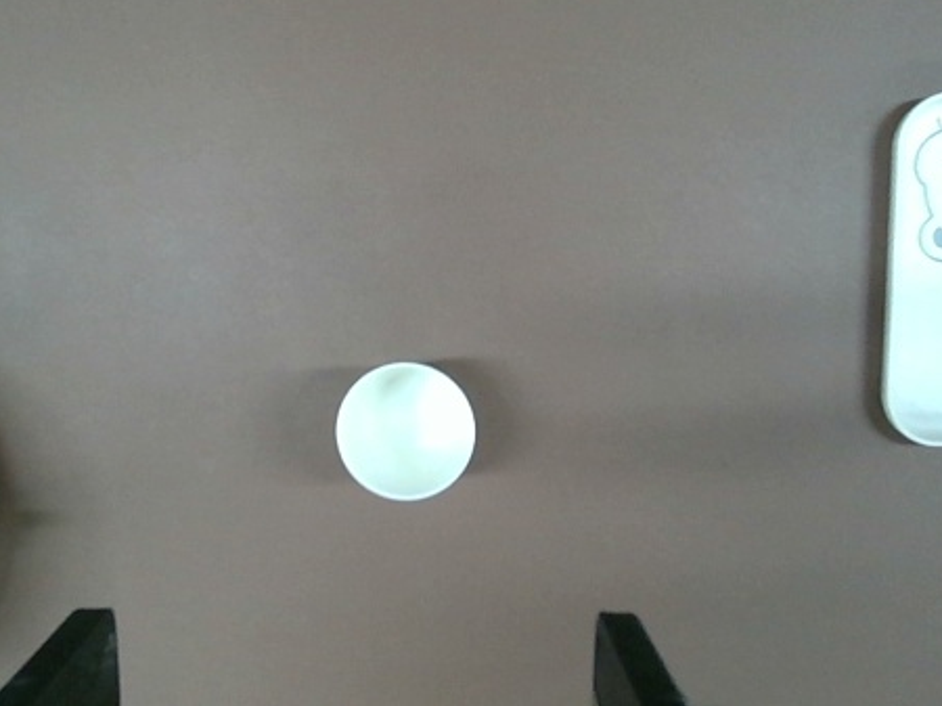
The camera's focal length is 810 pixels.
(1) After going 63 centimetres forward, am I still short of the white cup located at 407,417? Return a boolean.
Solution: false
(2) distance left right from fingers to the white cup located at 407,417, in centimeters?
Solution: 1.0 centimetres right
